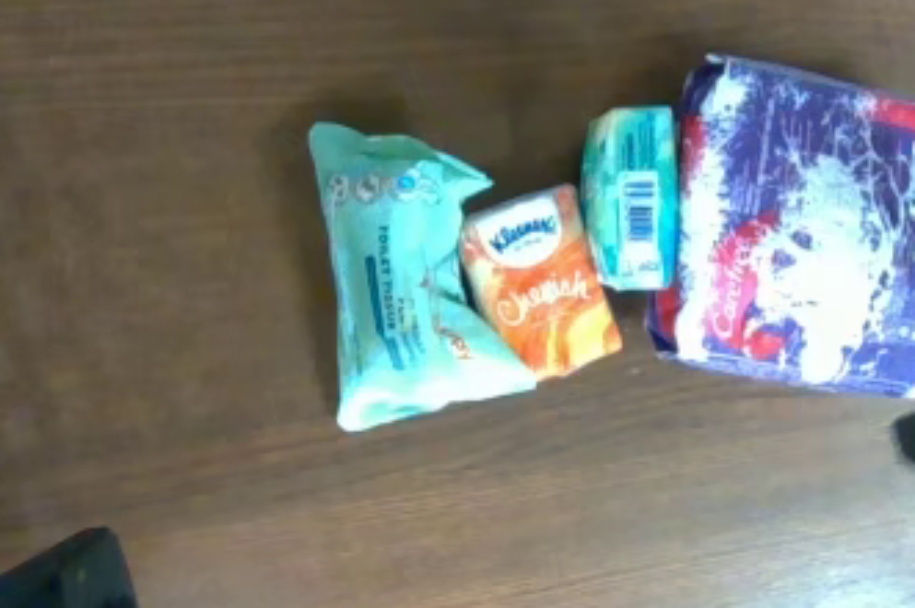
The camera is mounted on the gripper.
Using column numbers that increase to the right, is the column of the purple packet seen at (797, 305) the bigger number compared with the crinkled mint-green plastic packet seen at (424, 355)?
Yes
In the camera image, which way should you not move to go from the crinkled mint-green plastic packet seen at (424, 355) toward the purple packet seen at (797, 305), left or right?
Left
